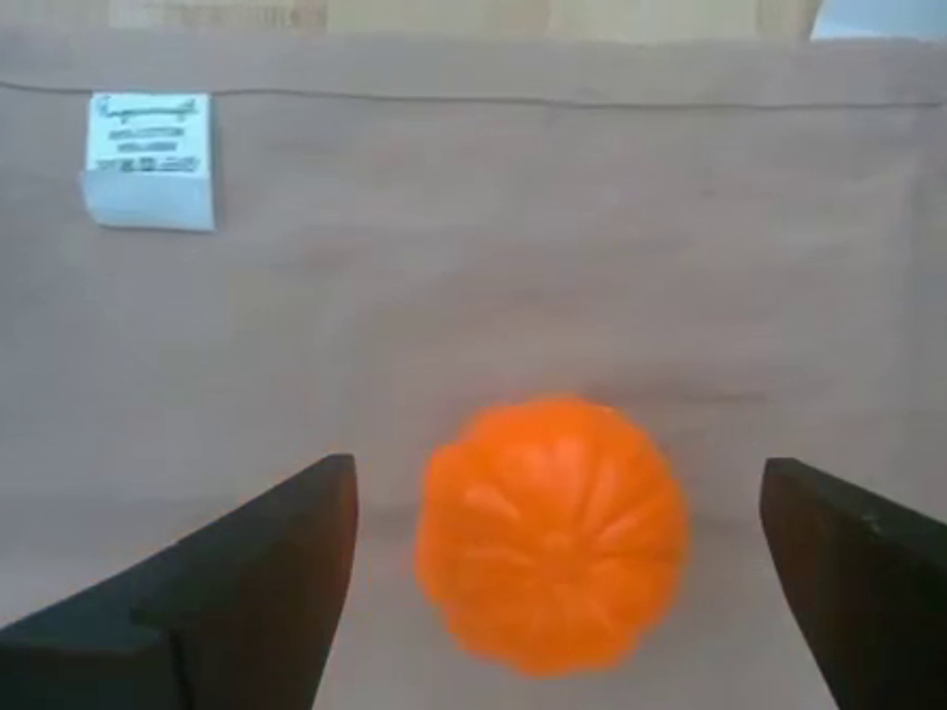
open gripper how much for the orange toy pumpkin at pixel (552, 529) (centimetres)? About 4.8 cm, judging by the image.
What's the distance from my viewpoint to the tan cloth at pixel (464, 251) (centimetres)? Around 15.1 cm.
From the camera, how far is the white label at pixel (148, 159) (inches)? 5.7 in, roughly.
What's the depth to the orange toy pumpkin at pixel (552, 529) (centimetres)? 11.4 cm or so.
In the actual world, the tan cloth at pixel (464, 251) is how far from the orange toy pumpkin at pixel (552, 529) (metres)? Looks like 0.066 m.
